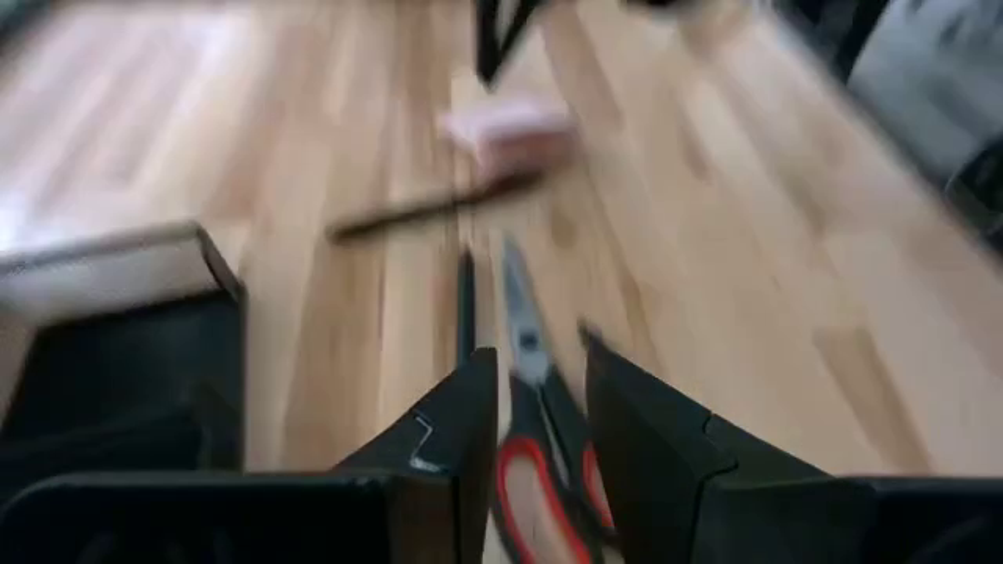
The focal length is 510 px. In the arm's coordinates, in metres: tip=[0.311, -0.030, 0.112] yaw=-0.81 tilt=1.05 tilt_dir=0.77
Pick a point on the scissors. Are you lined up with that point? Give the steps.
Scissors: pixel (549, 417)
Where the gripper would land if lowered vertically: (535, 533)
Error right in the image ≈ 0.008 m
Error up in the image ≈ 0.049 m
Image right, in the arm's axes = (cos(yaw), sin(yaw)) = (cos(-0.81), sin(-0.81)) = (0.689, -0.724)
Image up, in the arm's axes = (-sin(yaw), cos(yaw)) = (0.724, 0.689)
Move = error right · image right + error up · image up = 0.008 · (0.689, -0.724) + 0.049 · (0.724, 0.689) = (0.041, 0.028) m
New position = tip + move = (0.311, -0.030) + (0.041, 0.028) = (0.352, -0.002) m
Length of the move = √(0.041² + 0.028²) = 0.050 m
Lined up (within 0.02 m)? 0.050 ≥ 0.02, so no
